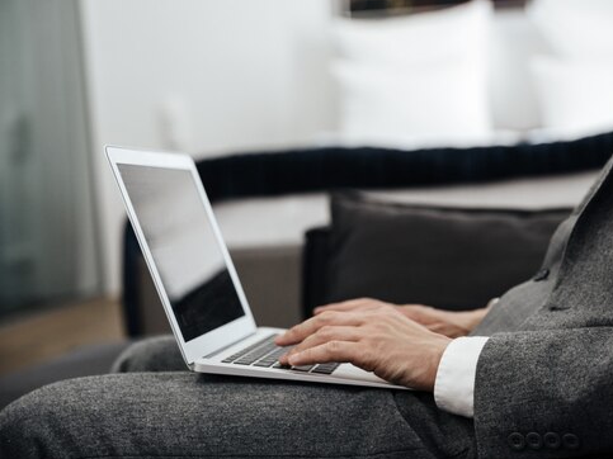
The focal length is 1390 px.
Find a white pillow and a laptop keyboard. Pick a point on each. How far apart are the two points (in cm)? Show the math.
White pillow: at (606, 86), depth: about 377.7 cm
Laptop keyboard: at (272, 358), depth: about 131.1 cm
Difference across the image: about 82.8 cm
Depth difference = 377.7 - 131.1 = 246.6 cm
Distance = sqrt(difference across the image^2 + depth difference^2) = sqrt(82.8^2 + 246.6^2) = 260.1 cm
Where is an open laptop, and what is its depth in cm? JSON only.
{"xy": [204, 274], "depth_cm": 146.1}
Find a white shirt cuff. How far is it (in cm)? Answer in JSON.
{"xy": [458, 375], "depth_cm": 119.4}
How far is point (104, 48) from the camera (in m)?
4.779
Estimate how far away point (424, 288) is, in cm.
180.9
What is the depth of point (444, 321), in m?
1.505
